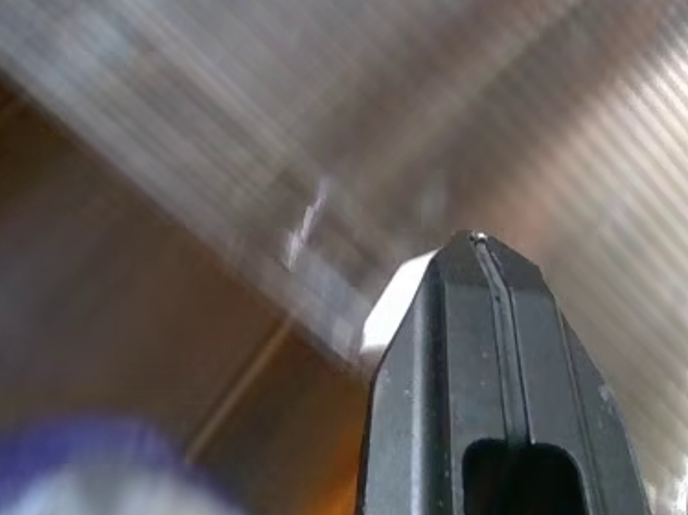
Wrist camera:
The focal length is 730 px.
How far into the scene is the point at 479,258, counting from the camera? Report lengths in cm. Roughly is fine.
The point at 479,258 is at a depth of 9 cm.
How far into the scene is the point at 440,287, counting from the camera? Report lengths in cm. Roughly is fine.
The point at 440,287 is at a depth of 8 cm.
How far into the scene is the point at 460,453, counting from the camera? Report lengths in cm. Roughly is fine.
The point at 460,453 is at a depth of 7 cm.
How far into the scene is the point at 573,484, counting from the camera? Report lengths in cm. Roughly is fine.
The point at 573,484 is at a depth of 7 cm.
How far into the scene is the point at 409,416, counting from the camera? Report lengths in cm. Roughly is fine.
The point at 409,416 is at a depth of 7 cm.
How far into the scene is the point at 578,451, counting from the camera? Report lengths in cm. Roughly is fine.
The point at 578,451 is at a depth of 7 cm.
